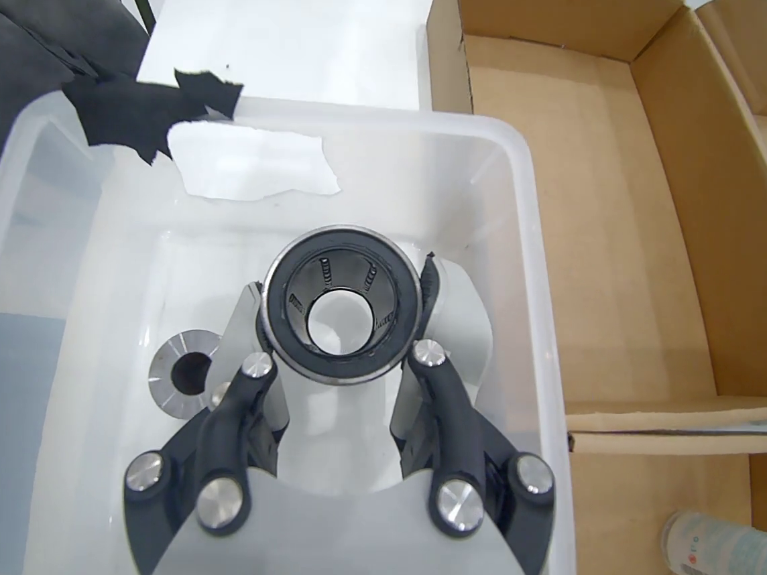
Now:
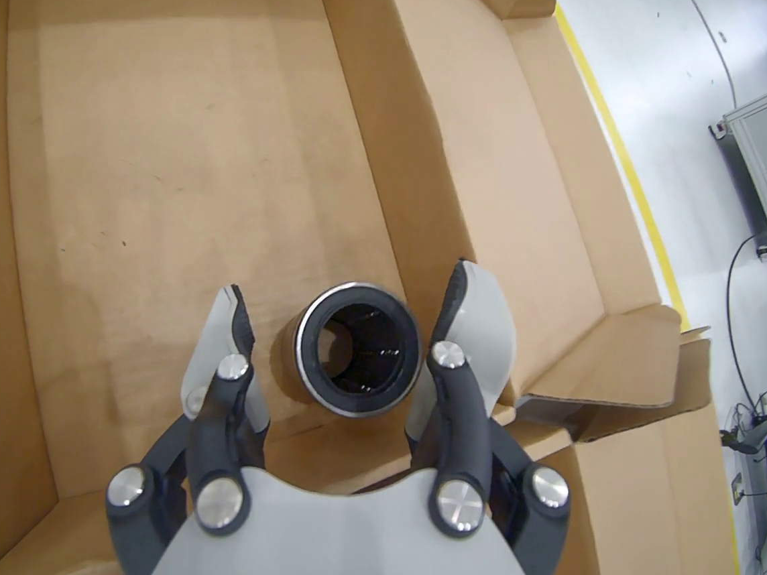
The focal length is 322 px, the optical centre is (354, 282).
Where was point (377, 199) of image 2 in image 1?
[680, 233]
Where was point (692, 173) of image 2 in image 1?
out of view
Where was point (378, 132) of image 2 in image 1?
[694, 181]
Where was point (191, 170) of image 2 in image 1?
[553, 181]
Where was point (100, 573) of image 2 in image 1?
[604, 425]
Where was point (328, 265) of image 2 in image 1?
[645, 274]
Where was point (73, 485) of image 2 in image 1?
hidden
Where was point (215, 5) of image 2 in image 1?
[565, 71]
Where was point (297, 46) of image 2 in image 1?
[620, 109]
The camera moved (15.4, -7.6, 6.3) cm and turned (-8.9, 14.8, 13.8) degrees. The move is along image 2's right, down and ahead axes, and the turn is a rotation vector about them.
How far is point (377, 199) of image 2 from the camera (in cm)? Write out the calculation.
Same point in image 1: (680, 233)
Lens distortion: too large to triangulate
Estimated depth ≈ 21.1 cm
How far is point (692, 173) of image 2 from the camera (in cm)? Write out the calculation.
Same point in image 1: out of view, so can't triangulate
Estimated depth ≈ 147.6 cm
